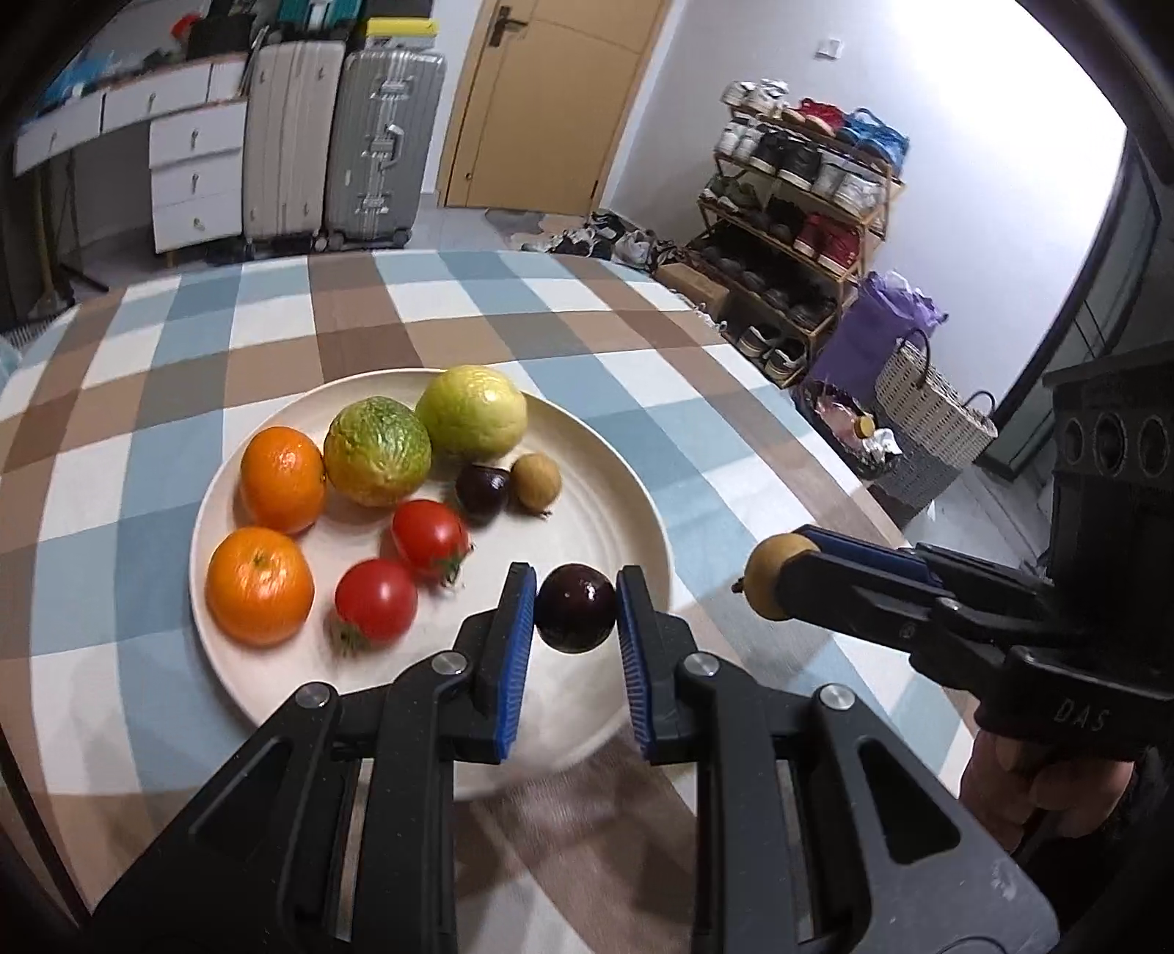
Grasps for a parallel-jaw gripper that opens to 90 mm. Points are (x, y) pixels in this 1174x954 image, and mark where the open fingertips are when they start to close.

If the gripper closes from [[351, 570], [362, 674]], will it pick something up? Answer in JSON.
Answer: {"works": true}

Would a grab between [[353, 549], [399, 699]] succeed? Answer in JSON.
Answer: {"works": true}

